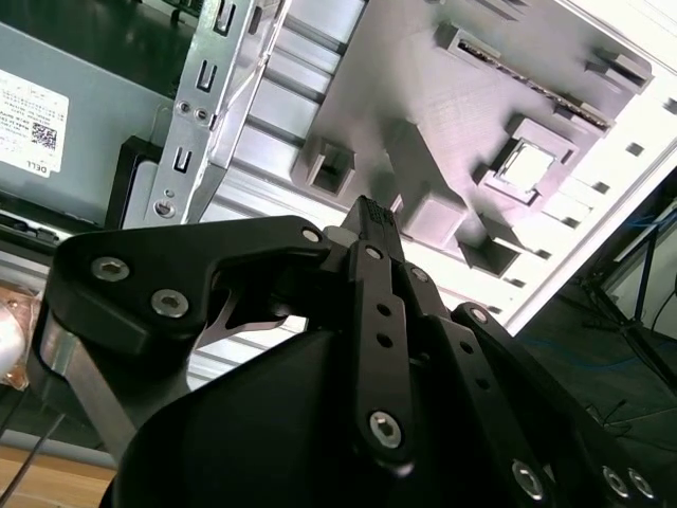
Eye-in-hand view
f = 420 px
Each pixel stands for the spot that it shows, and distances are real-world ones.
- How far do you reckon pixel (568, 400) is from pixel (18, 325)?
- approximately 535 mm
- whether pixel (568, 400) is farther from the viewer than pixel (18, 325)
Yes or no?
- no
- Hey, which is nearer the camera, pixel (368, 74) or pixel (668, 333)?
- pixel (368, 74)
